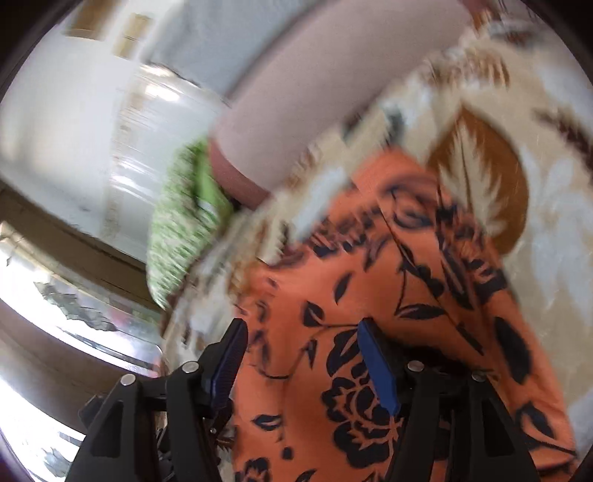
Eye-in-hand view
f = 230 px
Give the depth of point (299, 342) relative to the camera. 13.6 cm.
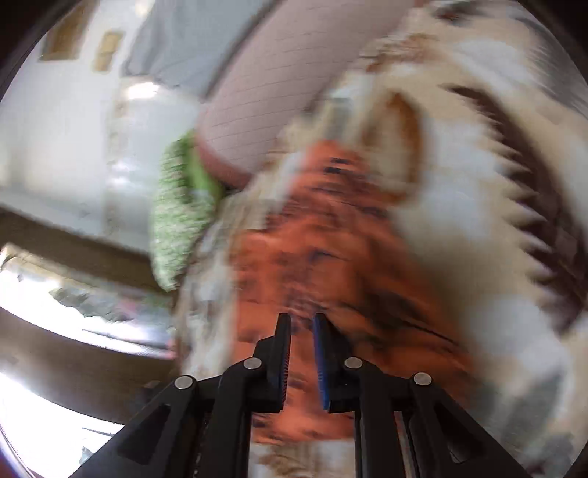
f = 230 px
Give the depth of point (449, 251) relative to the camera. 12.8 cm.
